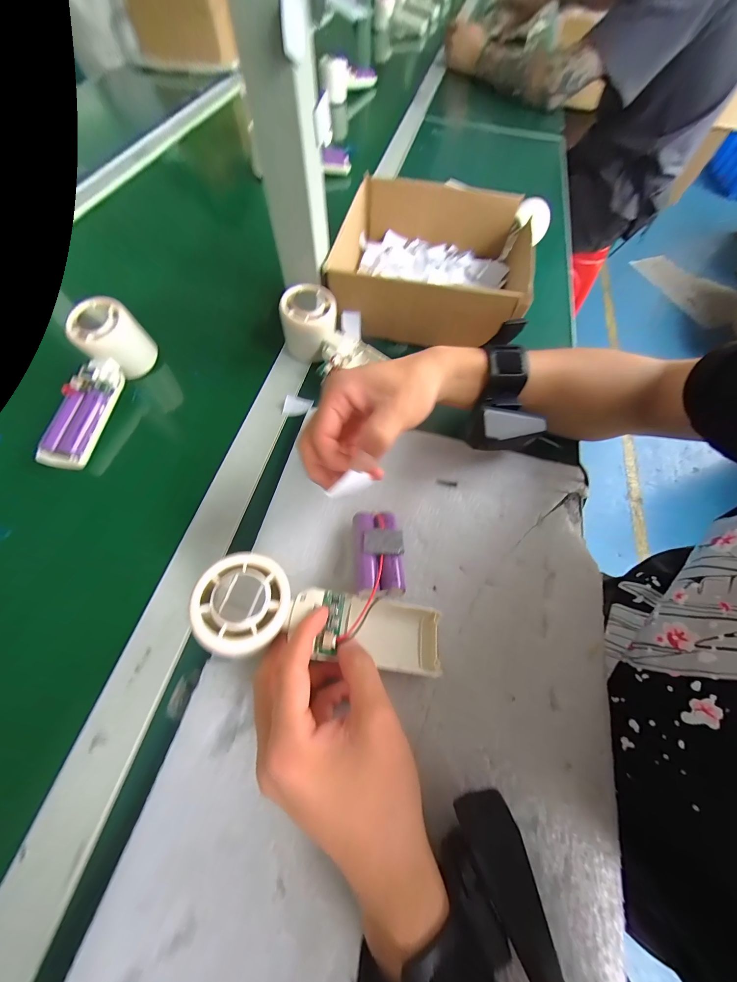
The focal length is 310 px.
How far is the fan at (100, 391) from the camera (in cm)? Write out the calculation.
Edges: (113, 298), (75, 471)
True span ~ 17.8 cm
Span in the image = sqrt((113 - 75)**2 + (471 - 298)**2) = 177 px
Depth = focal length * true span / span in the image = 310 * 17.8 / 177 = 31.2 cm
